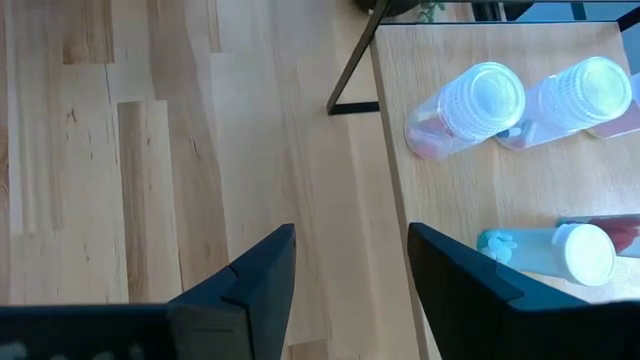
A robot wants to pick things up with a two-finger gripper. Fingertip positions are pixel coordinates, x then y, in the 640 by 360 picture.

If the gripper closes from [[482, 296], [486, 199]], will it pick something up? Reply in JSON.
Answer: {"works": false, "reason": "slips"}

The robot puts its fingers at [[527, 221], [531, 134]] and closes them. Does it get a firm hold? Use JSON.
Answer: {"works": false, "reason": "finger_hits_object"}

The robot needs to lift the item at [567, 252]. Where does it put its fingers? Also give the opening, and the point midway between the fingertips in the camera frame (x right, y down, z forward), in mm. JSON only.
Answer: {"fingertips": [[533, 204], [533, 298]], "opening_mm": 48, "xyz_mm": [107, 36, 166]}

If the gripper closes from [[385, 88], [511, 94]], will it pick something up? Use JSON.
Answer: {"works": true}

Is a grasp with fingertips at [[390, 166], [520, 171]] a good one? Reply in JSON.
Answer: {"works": false, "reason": "slips"}

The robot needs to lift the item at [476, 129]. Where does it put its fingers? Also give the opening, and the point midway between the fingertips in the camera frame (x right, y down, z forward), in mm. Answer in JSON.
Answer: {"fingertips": [[427, 73], [479, 164]], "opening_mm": 54, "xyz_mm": [66, -32, 167]}

